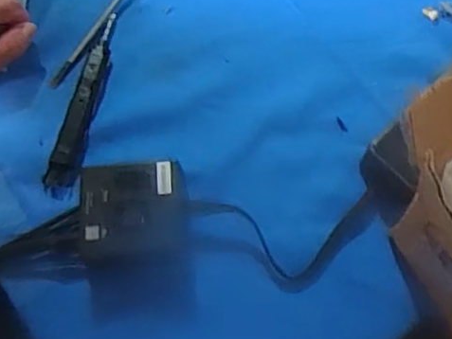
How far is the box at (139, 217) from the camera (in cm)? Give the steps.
Edge pixels: (79, 211), (186, 211)
Physical size ≈ 8.4 cm
Size in the image = 186 - 79 = 107 px
Focal length ≈ 610 px
Distance from the camera = focal length × physical size / size in the image = 610 × 8.4 / 107 = 47.9 cm
